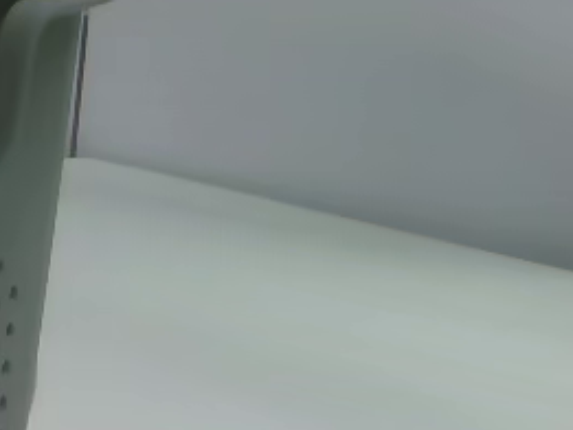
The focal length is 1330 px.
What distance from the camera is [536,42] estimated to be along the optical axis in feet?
2.754

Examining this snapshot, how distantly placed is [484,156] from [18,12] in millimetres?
599

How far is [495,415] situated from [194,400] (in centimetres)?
13.8

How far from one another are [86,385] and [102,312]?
8.4 centimetres

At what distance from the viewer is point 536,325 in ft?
2.388

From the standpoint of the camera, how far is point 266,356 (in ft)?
2.068

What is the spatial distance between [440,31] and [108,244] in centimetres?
25.7

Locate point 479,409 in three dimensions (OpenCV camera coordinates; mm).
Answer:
(88, 89, 608)

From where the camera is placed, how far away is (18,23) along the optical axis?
295 mm

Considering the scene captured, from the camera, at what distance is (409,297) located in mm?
745

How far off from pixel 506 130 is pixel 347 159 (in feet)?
0.342

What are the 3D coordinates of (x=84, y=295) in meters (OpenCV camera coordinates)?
(-0.102, 0.040, 0.670)

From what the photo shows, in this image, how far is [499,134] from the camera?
2.823 feet

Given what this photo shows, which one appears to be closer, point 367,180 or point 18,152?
point 18,152

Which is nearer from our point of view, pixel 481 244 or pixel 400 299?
pixel 400 299

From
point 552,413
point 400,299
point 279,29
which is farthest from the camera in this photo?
point 279,29

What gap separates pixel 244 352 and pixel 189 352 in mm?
27

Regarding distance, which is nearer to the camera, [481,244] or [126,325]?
[126,325]

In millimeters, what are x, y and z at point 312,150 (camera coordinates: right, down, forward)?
(17, -43, 889)

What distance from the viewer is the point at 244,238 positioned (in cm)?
80.2

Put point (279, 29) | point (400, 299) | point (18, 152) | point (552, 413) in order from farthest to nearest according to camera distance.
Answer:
point (279, 29) → point (400, 299) → point (552, 413) → point (18, 152)

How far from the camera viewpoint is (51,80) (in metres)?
0.324

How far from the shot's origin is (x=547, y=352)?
0.693m
